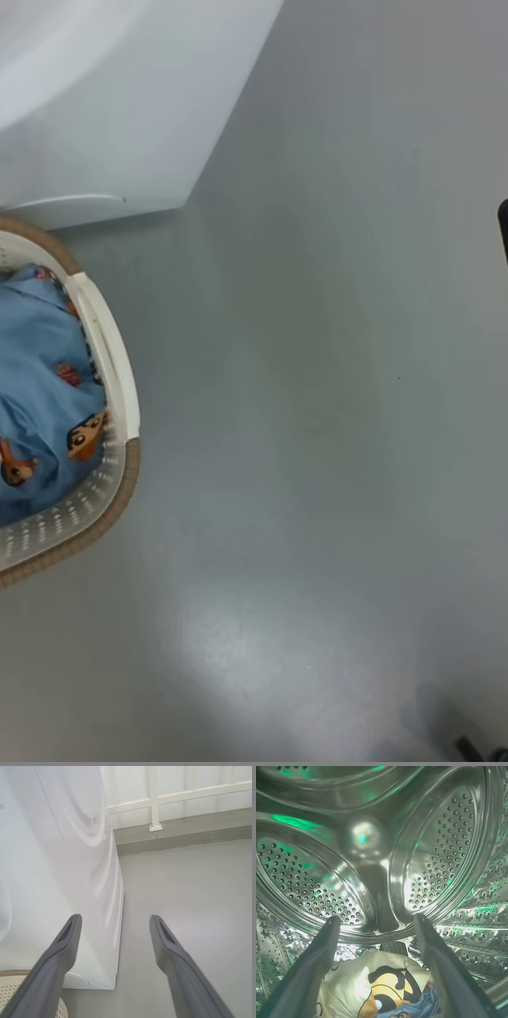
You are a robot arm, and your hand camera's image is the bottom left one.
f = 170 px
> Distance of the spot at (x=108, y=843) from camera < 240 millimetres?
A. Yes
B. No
B
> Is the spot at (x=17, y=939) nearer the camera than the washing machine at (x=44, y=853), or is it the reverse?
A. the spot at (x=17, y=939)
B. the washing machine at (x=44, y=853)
B
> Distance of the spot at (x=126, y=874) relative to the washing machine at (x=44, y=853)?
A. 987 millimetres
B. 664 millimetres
B
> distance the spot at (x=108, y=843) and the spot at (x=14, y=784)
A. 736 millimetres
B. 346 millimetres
B
